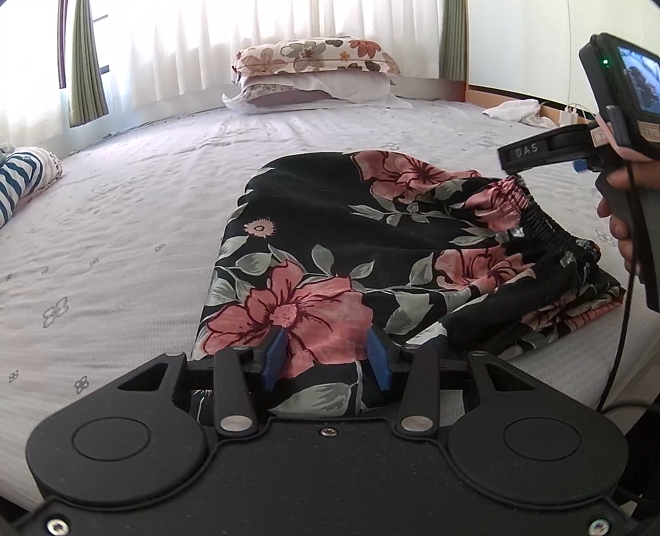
Q: Please compute the straight-line distance between the spot at (566, 118) and the spot at (305, 159).
A: 47.9 inches
B: 12.2 inches
C: 24.2 inches
A: A
Q: Quick one: depth of the spot at (232, 264)?
A: 4.4 inches
B: 2.4 inches
C: 8.2 inches
D: 1.3 inches
A: C
Q: What distance separates the spot at (459, 137) from the spot at (287, 34)?
A: 49.4 inches
B: 33.3 inches
A: A
Q: Which sits in front relative to the camera, the spot at (287, 34) or the spot at (305, 159)?
A: the spot at (287, 34)
B: the spot at (305, 159)
A: B
Q: So how far is the spot at (232, 264) from the spot at (123, 128)?
A: 19.9 inches
B: 10.5 inches
C: 37.7 inches
D: 71.2 inches
A: D
